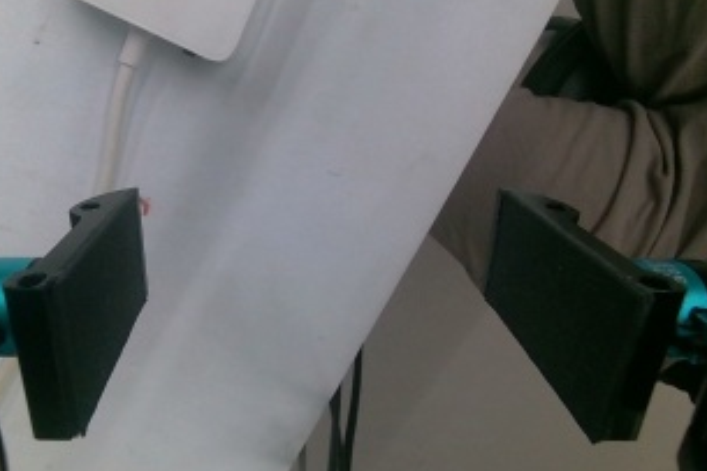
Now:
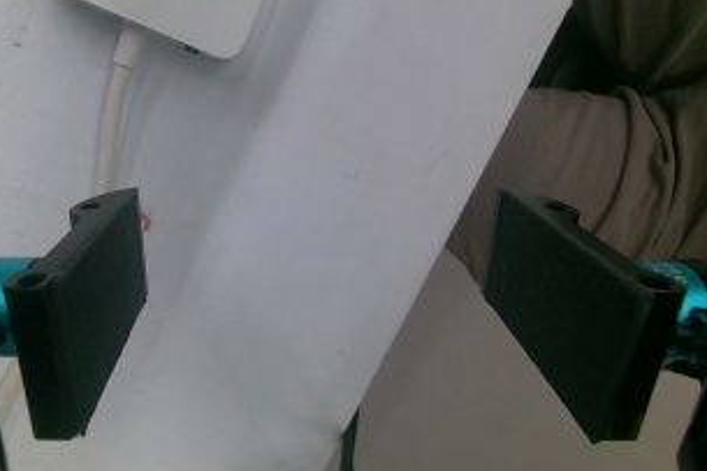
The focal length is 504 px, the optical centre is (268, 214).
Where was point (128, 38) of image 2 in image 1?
[133, 40]
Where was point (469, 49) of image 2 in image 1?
[451, 60]
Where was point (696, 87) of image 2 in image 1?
[701, 103]
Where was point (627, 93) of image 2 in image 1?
[632, 107]
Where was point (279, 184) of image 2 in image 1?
[268, 178]
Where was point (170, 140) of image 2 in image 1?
[169, 133]
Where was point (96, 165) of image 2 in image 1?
[101, 153]
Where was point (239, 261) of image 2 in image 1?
[229, 247]
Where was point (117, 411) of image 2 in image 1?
[112, 380]
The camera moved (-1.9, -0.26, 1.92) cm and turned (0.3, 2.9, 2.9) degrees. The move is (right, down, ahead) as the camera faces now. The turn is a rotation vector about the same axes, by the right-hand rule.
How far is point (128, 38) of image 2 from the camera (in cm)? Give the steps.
In image 1: (133, 40)
Lens distortion: small
Corrected for the turn = (133, 40) rotated by (-0.3, -2.9, -2.9) degrees = (97, 48)
Disparity in x = 97 - 128 = -31 px
Pixels from centre = 97 - 268 = -171 px
Depth = (focal length * move right - pixels from centre * move ahead) / disparity = (504 * (-1.9) - (-171) * 1.92) / (-31) = (-957.6 - (-328.32)) / (-31) = -629.28 / (-31) = 20.3 cm
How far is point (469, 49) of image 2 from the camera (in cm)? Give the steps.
In image 1: (451, 60)
Lens distortion: small
Corrected for the turn = (451, 60) rotated by (-0.3, -2.9, -2.9) degrees = (415, 57)
Disparity in x = 415 - 469 = -54 px
Pixels from centre = 415 - 268 = 147 px
Depth = (focal length * move right - pixels from centre * move ahead) / disparity = (504 * (-1.9) - 147 * 1.92) / (-54) = (-957.6 - 282.24) / (-54) = -1239.84 / (-54) = 23.0 cm
